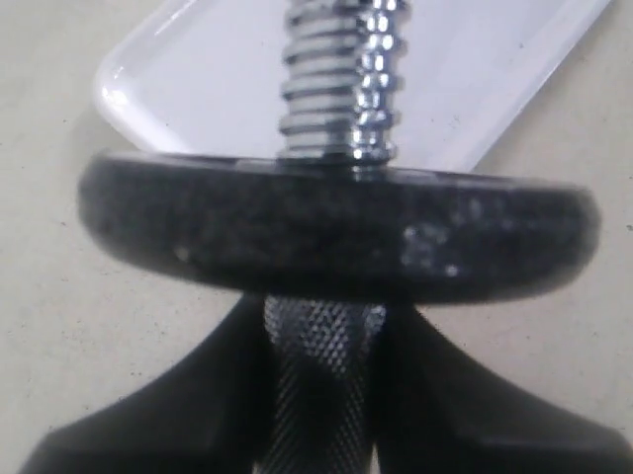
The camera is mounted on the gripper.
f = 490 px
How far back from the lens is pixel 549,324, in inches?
about 8.6 in
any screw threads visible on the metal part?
Yes, near the top.
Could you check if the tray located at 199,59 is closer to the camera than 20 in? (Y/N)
Y
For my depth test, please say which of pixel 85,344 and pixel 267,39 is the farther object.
pixel 267,39
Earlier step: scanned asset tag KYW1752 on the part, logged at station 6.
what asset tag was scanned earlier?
KYW1752
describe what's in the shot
A threaded, knurled metal bar with a black round weight plate on it is seen up close, above a pale speckled surface with a white tray-like item on it.
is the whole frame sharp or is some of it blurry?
Some of it is blurry, especially the dark shapes along the bottom edge.
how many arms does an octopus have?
Eight
